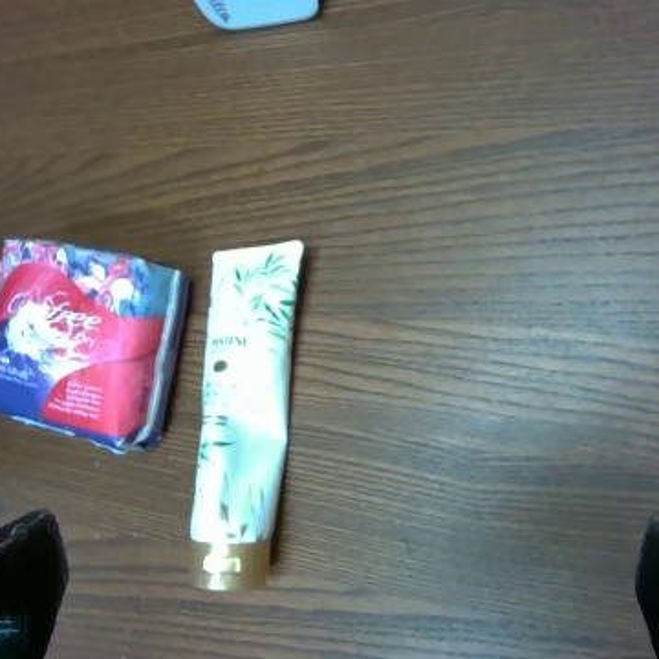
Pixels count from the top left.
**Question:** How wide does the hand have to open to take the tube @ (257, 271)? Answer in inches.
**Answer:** 2.1 in

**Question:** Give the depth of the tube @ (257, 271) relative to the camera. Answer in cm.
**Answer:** 38.2 cm

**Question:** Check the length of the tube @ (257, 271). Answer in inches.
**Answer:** 8.2 in

